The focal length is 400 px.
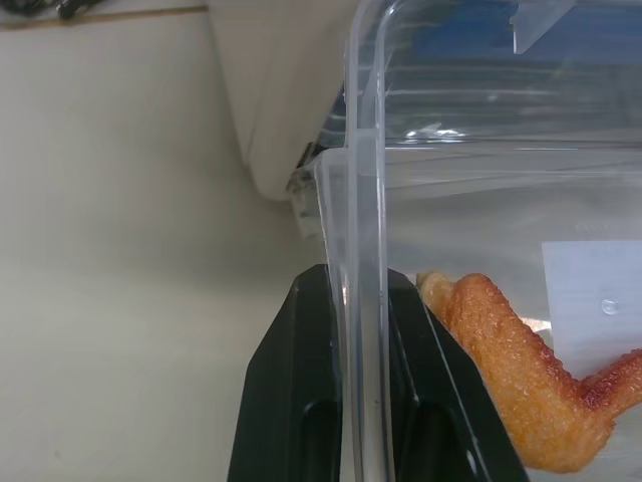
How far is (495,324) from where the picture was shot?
11.4 centimetres

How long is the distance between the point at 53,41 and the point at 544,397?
0.784ft

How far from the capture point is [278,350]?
0.213 ft

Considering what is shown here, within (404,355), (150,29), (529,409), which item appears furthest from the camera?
(150,29)

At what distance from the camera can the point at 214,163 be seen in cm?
17.0

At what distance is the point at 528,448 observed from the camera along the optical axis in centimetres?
10.9

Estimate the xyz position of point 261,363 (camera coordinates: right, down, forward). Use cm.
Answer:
(-1.0, 2.0, 6.5)

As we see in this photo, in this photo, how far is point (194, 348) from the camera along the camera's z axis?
14.7 centimetres

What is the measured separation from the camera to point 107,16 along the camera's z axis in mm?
190

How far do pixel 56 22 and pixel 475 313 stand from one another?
22.0cm

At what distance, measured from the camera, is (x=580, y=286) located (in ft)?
0.460

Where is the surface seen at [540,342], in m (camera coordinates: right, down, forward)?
(0.065, 0.030, 0.116)

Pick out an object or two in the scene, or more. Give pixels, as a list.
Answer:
- food container (482, 180)

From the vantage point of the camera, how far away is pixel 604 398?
11.8 centimetres

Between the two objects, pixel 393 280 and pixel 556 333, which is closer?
pixel 393 280

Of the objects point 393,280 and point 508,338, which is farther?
point 508,338
